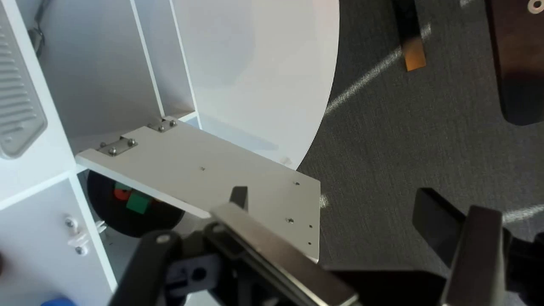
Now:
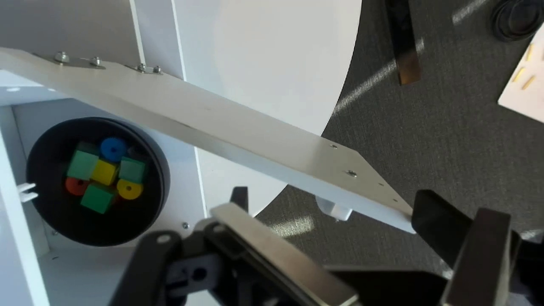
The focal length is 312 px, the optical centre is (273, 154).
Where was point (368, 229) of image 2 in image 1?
[378, 206]
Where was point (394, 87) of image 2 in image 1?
[401, 72]
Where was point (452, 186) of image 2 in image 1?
[460, 165]
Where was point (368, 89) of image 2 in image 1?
[375, 75]
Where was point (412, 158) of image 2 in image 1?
[420, 139]
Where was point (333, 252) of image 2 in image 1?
[347, 227]
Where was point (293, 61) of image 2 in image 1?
[283, 86]
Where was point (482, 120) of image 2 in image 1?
[491, 100]
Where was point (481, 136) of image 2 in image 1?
[490, 116]
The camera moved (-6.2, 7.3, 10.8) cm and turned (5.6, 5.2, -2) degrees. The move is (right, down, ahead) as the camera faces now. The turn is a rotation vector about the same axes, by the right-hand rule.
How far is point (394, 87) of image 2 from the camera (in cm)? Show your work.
Match in image 1: (401, 72)
Lens distortion: small
Without the rotation = (401, 72) rotated by (-5.6, -5.2, 2) degrees = (369, 110)
Disparity in x = 369 − 394 = -25 px
Pixels from centre = 369 − 273 = 96 px
Depth = (focal length × move right − pixels from centre × move ahead) / disparity = (312 × (-6.2) − 96 × 10.8) / (-25) = (-1934.4 − 1036.8) / (-25) = -2971.2 / (-25) = 118.8 cm
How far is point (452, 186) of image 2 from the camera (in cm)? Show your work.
Match in image 1: (460, 165)
Lens distortion: small
Without the rotation = (460, 165) rotated by (-5.6, -5.2, 2) degrees = (424, 200)
Disparity in x = 424 − 452 = -28 px
Pixels from centre = 424 − 273 = 151 px
Depth = (focal length × move right − pixels from centre × move ahead) / disparity = (312 × (-6.2) − 151 × 10.8) / (-28) = (-1934.4 − 1630.8) / (-28) = -3565.2 / (-28) = 127.3 cm
